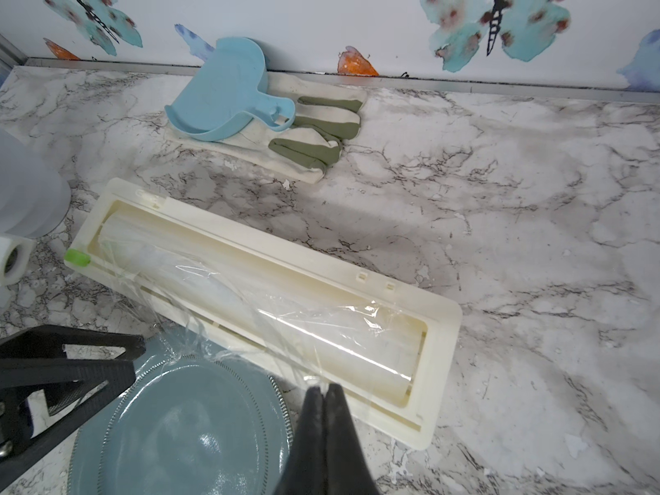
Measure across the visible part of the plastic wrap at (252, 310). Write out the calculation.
Real size ≈ 27.2 cm
Endpoints: (99, 251), (413, 372)
Apparent size = √((413 − 99)² + (372 − 251)²) = 337 px
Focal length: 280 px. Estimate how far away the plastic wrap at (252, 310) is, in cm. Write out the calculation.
Depth = focal length × real size / apparent size = 280 × 27.2 / 337 = 22.6 cm
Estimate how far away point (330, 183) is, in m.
0.324
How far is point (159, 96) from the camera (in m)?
0.421
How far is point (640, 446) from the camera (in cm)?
21.1
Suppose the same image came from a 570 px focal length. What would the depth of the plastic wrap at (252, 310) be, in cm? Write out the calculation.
Depth = focal length × real size / apparent size = 570 × 27.2 / 337 = 46.0 cm
